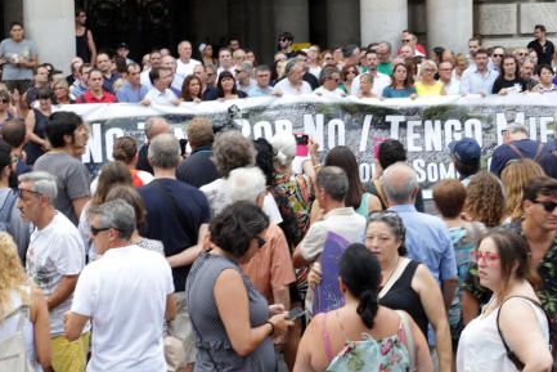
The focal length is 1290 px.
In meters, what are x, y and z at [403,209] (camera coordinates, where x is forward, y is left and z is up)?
(7.24, -0.70, -0.13)

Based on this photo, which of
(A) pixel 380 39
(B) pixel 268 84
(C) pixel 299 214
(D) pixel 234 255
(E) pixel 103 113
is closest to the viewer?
(D) pixel 234 255

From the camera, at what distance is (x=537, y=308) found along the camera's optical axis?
18.4ft

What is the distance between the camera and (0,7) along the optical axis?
2135 cm

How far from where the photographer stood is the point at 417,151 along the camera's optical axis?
11737 mm

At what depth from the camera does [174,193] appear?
793cm

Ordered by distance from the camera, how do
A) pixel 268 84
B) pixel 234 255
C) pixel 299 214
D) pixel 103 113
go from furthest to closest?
pixel 268 84 → pixel 103 113 → pixel 299 214 → pixel 234 255

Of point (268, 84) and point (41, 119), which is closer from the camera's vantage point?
point (41, 119)

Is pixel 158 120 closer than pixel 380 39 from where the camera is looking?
Yes

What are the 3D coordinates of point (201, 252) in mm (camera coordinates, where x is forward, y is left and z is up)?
(6863, 408, -353)

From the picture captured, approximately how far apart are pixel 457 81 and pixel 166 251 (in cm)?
813

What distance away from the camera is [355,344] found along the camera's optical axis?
218 inches

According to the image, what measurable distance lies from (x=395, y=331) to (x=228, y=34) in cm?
1788

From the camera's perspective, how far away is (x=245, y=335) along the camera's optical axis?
6027 mm

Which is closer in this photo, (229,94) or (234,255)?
(234,255)

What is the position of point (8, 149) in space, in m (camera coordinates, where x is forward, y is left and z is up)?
(8.10, 1.69, 0.23)

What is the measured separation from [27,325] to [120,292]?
0.46m

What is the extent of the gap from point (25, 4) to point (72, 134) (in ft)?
27.1

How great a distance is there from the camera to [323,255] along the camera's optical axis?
7012mm

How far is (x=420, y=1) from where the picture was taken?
22.0 m

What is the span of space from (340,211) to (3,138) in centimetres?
352

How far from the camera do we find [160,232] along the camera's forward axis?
7887 mm

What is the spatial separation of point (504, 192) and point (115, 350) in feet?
7.72
